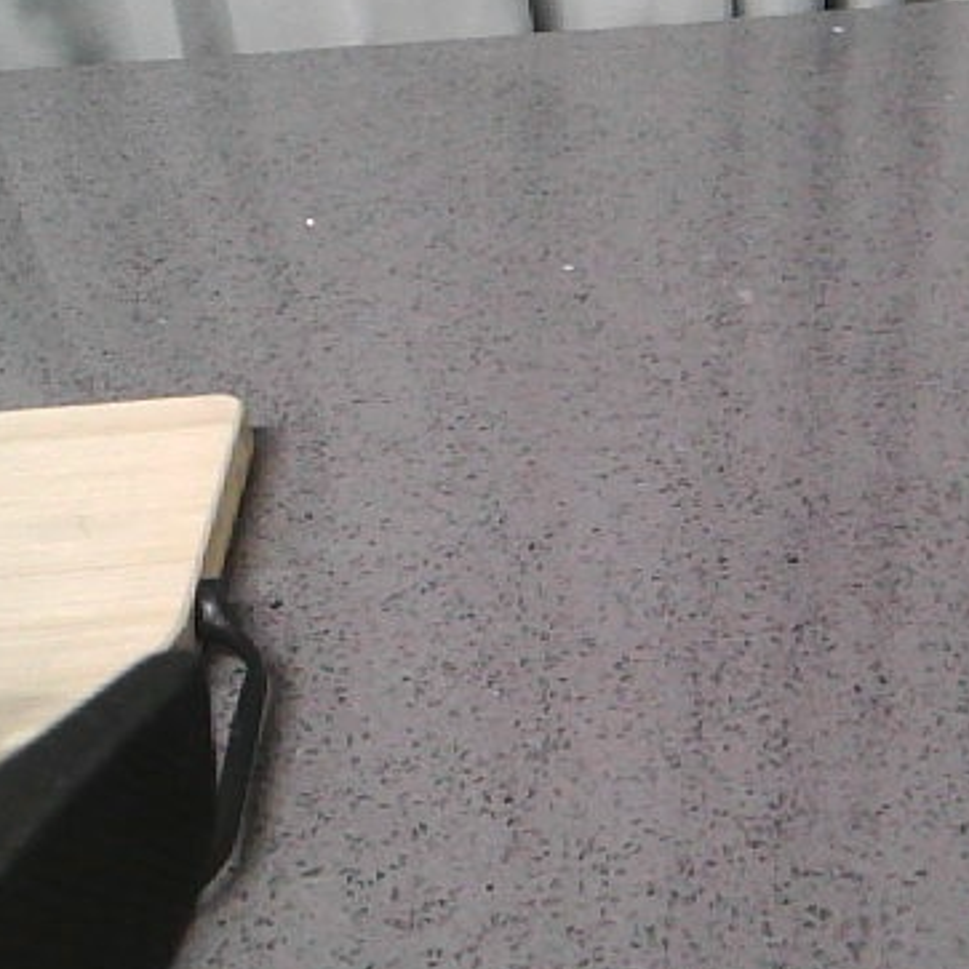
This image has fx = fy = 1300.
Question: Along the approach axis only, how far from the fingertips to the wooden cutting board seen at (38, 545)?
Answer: about 23.4 centimeters

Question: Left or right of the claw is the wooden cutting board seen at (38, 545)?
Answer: left

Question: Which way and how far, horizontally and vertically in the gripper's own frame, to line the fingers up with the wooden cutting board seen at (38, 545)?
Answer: left: 17.4 centimeters and down: 10.2 centimeters

